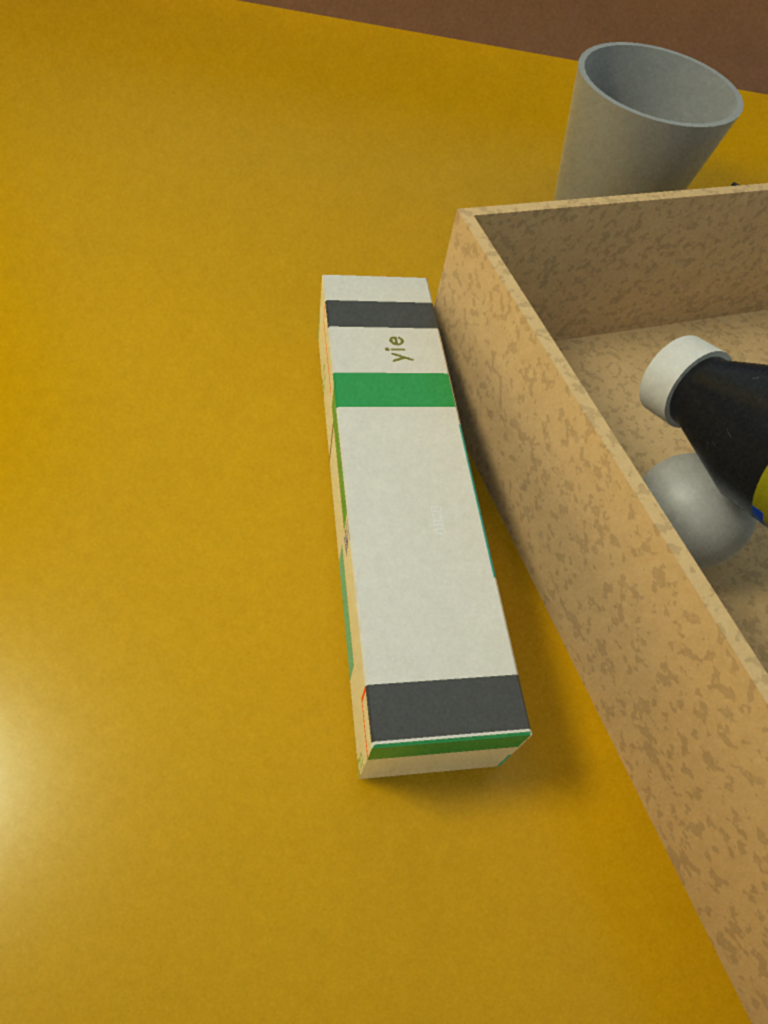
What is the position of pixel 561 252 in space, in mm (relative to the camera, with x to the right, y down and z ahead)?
(73, -107, 287)

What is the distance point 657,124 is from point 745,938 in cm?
31.8

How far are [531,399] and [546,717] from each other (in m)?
0.107

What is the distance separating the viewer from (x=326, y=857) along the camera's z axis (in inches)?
7.84

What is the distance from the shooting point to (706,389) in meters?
0.225

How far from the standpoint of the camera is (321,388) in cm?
30.1

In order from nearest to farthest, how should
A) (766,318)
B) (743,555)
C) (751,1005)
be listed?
1. (751,1005)
2. (743,555)
3. (766,318)

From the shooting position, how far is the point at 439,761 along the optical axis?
20.5cm

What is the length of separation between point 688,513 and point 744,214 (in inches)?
6.12

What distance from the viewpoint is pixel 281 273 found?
34.0 centimetres

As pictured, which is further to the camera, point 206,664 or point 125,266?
point 125,266

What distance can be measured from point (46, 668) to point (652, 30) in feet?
2.256

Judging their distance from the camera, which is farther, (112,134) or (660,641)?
(112,134)

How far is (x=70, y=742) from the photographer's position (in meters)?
0.208

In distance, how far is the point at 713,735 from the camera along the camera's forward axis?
0.594ft

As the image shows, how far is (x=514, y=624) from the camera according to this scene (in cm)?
24.9

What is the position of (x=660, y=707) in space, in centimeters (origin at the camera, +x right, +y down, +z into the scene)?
(8.0, 5.6, 20.0)
